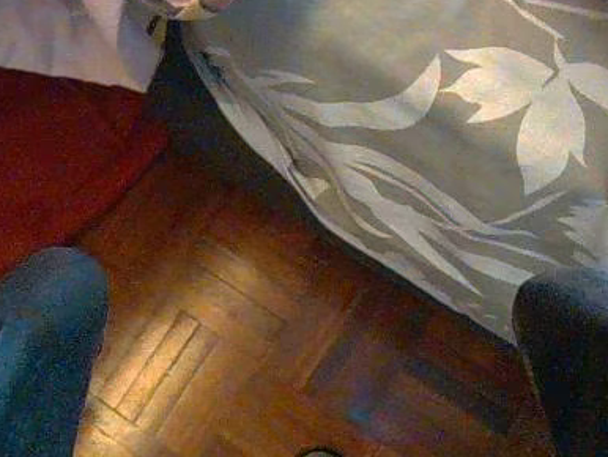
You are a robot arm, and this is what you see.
Operator: how far is it pixel <208, 189> to pixel <296, 364>
(Unit: centimetres) Roughly is fine. Reply in plain English.
Robot: They're about 20cm apart.
Operator: Distance from pixel <268, 155> to pixel <547, 248>, in centimetres? Roughly is fine. Reply in plain English.
Robot: My estimate is 19cm.
Operator: Estimate the camera's range to pixel <296, 364>. (Unit: centimetres) Roughly is fine. Reply in plain English.
Robot: Estimated at 64cm.
Operator: Would you say pixel <185, 391> or pixel <268, 155> is farther from the camera? Reply in plain English.
Robot: Pixel <185, 391> is the more distant one.
Operator: From this vantage point, how far off is pixel <7, 167>, in centimetres? Roughly is fine. Reply in plain English.
Robot: Maybe 49cm.
Operator: How far does pixel <208, 189> lie from the point of view of this shot, in centimetres? Roughly is fine. Reply in plain English.
Robot: Close to 67cm.
Operator: Estimate the distance that separates pixel <185, 391> and pixel <325, 421>. (Unit: centimetres) Roughly is fine. Reply in plain English.
Robot: Approximately 14cm.
